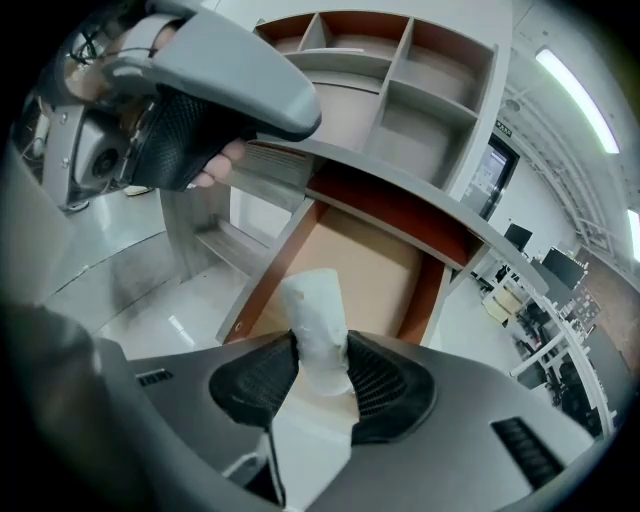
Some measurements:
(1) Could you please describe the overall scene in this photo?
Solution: A gripper in the foreground holds a whitish, roughly cylindrical object in front of a grey desk with an open drawer. Shelves with compartments stand on top of the desk, and another gripper device with a person's fingers showing is at the upper left. In the background on the right is a room with monitors and bright ceiling lights.
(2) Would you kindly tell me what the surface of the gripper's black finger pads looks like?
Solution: The black pads have a fine, ridged, grid-like texture.
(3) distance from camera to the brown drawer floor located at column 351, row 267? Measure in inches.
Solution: 8.1 inches.
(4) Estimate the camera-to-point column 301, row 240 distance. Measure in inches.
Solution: 7.8 inches.
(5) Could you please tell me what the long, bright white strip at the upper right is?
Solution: A ceiling light
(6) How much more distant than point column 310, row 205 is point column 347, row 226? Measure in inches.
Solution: 2.0 inches.
